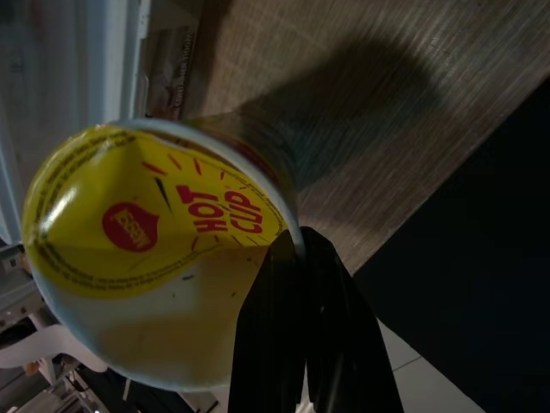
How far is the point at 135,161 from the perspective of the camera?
102 mm

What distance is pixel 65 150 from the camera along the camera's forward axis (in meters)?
0.088

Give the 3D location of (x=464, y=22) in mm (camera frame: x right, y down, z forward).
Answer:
(65, -63, 119)

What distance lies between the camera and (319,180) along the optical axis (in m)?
0.173

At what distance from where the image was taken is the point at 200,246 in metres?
0.140

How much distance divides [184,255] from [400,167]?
98 mm

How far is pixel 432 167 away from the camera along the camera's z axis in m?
0.146

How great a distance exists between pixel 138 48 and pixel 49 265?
0.297ft

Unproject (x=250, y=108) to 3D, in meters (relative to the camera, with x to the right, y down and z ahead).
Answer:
(-0.012, -0.048, 0.172)

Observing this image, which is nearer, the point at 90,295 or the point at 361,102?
the point at 90,295

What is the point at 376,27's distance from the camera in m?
0.132

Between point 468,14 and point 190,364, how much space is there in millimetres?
145

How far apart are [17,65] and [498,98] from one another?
0.178 meters

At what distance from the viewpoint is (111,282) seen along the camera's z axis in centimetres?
11.4

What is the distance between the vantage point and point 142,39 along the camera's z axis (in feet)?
0.453

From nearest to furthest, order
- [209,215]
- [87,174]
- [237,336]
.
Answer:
1. [237,336]
2. [87,174]
3. [209,215]

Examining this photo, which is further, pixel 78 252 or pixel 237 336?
pixel 78 252

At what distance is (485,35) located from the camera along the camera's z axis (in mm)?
118

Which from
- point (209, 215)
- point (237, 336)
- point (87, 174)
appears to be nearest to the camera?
point (237, 336)

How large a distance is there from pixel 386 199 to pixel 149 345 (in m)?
0.114

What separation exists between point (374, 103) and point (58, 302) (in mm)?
132

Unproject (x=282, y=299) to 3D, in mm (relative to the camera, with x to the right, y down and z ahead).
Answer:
(2, 19, 73)
